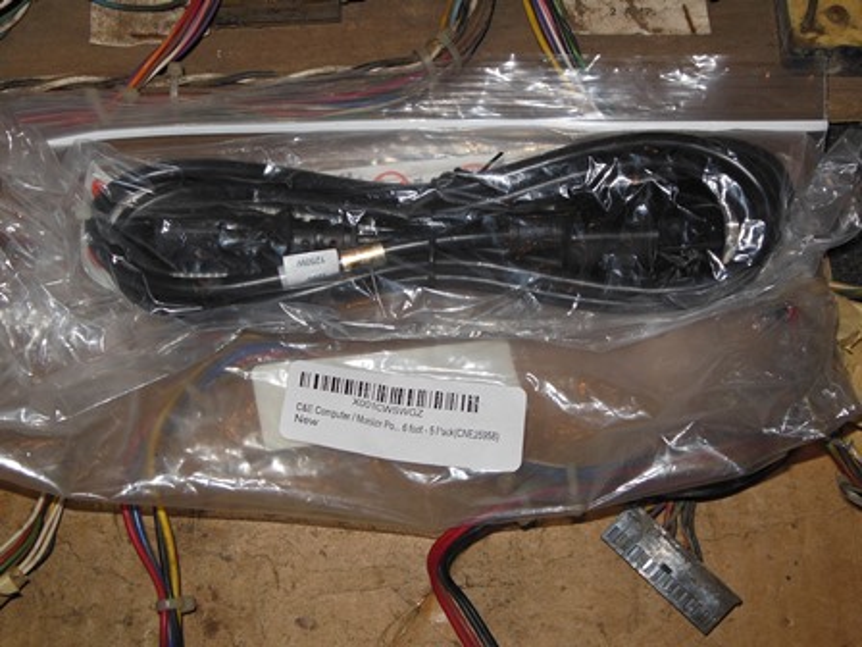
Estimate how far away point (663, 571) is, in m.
0.25
